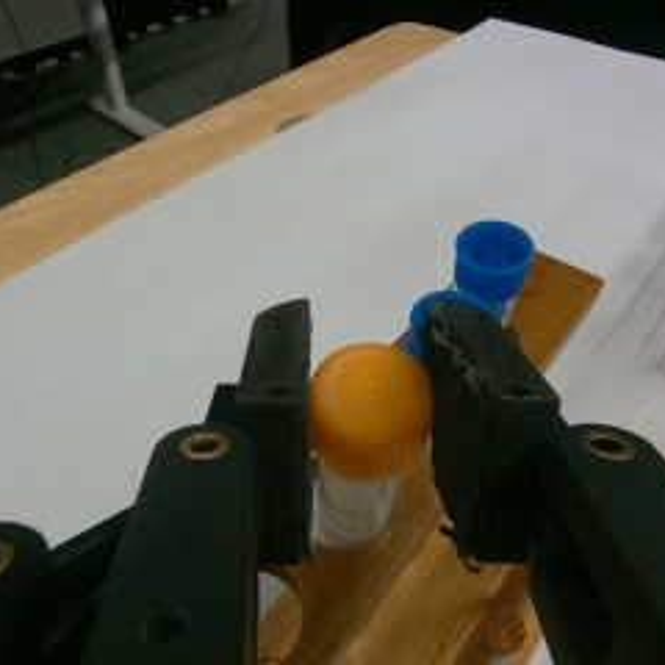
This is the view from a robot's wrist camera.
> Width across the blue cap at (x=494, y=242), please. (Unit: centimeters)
1.5cm
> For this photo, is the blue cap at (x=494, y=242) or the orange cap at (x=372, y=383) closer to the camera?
the orange cap
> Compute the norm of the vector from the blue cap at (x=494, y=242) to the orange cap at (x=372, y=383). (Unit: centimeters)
5.8cm
